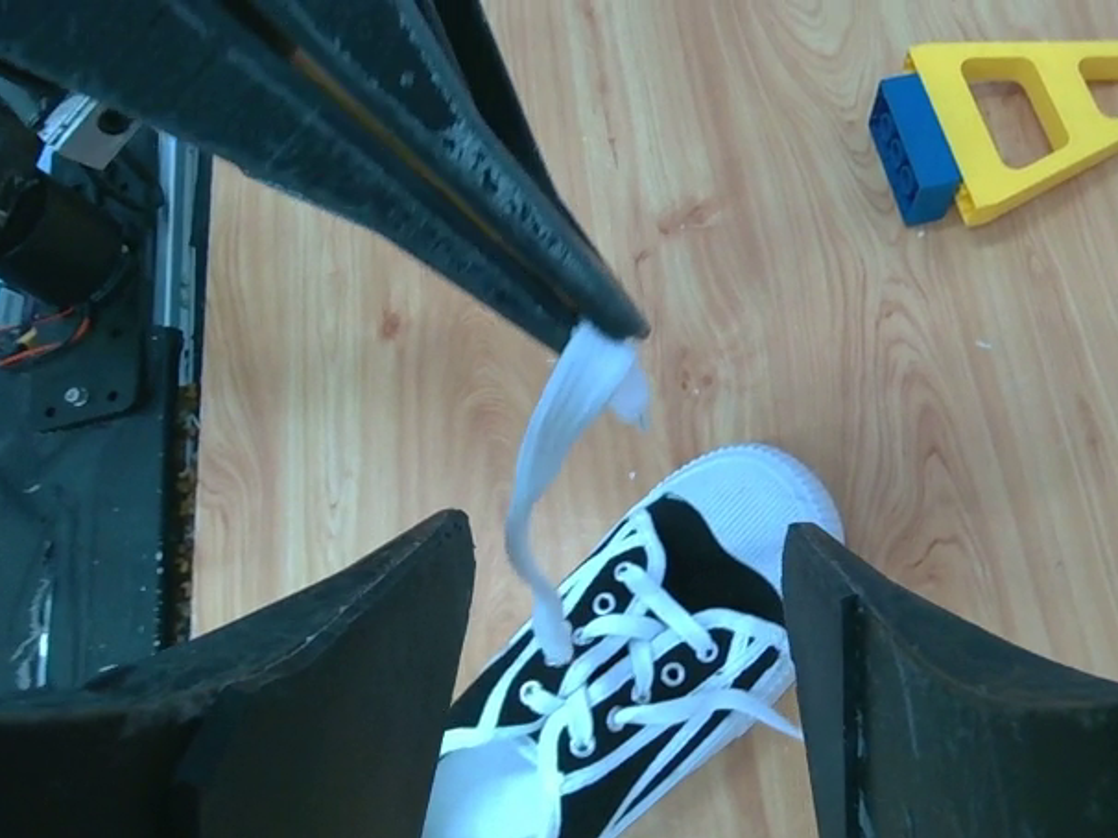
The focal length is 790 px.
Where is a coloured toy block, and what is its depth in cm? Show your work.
Pixel: (906, 128)
Opposite edges: (887, 80), (939, 217)
Apparent size = √((939 − 887)² + (217 − 80)²) = 147 px
Actual size ≈ 7.0 cm
Depth = focal length × actual size / apparent size = 790 × 7.0 / 147 = 37.6 cm
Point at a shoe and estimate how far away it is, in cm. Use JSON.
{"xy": [580, 737], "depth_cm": 27.6}
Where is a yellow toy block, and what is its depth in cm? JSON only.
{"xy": [1052, 69], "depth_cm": 37.6}
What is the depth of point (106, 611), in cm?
41.0
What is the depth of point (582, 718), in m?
0.277
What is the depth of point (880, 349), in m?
0.376
